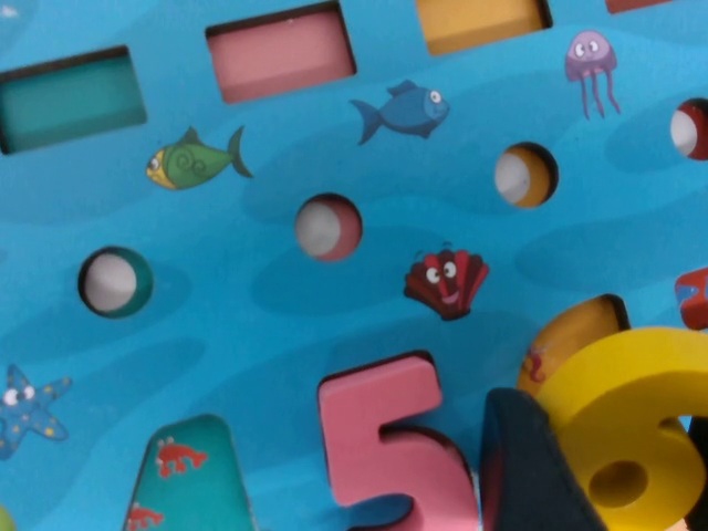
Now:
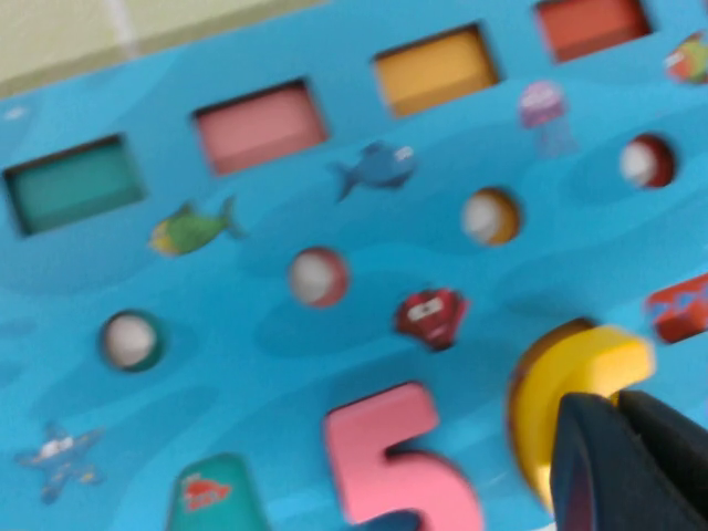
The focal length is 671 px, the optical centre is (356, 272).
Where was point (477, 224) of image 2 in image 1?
[507, 183]
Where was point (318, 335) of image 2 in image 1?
[323, 292]
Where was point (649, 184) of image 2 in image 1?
[692, 155]
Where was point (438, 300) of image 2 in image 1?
[456, 264]
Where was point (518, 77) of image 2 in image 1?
[567, 24]
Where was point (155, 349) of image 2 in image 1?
[140, 293]
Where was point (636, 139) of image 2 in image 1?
[685, 105]
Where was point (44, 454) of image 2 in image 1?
[4, 403]
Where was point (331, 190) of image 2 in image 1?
[350, 132]
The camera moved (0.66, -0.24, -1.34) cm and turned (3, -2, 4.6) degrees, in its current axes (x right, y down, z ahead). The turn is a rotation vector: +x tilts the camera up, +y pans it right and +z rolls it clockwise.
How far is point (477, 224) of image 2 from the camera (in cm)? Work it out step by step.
Match in image 1: (507, 183)
Lens distortion: small
With the camera's turn undone = (507, 183) rotated by (-3, 2, -4.6) degrees = (525, 205)
Disparity in x = 525 - 477 = 48 px
Pixels from centre = 525 - 356 = 169 px
Depth = (focal length * move right - pixels from centre * move ahead) / disparity = (671 * 0.66 - 169 * (-1.34)) / 48 = (442.86 - (-226.46)) / 48 = 669.32 / 48 = 13.9 cm
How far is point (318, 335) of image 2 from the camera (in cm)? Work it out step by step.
Match in image 1: (323, 292)
Lens distortion: small
With the camera's turn undone = (323, 292) rotated by (-3, 2, -4.6) degrees = (349, 329)
Disparity in x = 349 - 318 = 31 px
Pixels from centre = 349 - 356 = -7 px
Depth = (focal length * move right - pixels from centre * move ahead) / disparity = (671 * 0.66 - (-7) * (-1.34)) / 31 = (442.86 - 9.38) / 31 = 433.48 / 31 = 14.0 cm
